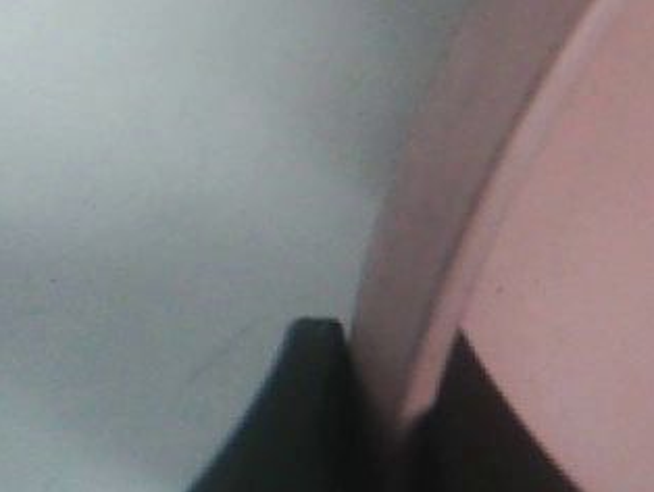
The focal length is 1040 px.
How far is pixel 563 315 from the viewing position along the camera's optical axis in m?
0.128

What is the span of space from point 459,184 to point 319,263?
0.182 m

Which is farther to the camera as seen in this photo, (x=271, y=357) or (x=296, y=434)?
(x=271, y=357)

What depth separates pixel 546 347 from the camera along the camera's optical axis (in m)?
0.128

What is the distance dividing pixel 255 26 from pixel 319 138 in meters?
0.035

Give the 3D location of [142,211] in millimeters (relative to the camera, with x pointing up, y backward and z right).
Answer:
(8, -237, -42)

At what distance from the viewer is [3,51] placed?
20.6cm

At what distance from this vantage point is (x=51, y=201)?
0.740 ft

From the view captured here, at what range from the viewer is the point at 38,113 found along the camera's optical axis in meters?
0.215

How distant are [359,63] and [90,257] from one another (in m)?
0.077

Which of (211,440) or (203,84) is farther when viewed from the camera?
(211,440)

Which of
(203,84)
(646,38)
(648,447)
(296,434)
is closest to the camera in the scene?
(296,434)

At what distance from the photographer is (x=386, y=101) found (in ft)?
0.845

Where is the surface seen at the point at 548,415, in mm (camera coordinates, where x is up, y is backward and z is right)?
(-21, -133, 28)

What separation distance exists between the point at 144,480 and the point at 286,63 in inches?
4.36

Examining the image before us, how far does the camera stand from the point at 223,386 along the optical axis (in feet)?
0.889

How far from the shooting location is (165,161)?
23.5cm

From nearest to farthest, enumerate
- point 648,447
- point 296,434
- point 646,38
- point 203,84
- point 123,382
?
point 296,434 → point 646,38 → point 648,447 → point 203,84 → point 123,382

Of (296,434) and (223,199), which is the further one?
(223,199)

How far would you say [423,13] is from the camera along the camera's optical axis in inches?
9.91

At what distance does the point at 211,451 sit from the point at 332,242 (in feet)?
0.204

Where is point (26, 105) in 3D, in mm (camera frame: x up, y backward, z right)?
(29, -214, -62)

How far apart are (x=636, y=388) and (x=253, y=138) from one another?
12.7cm
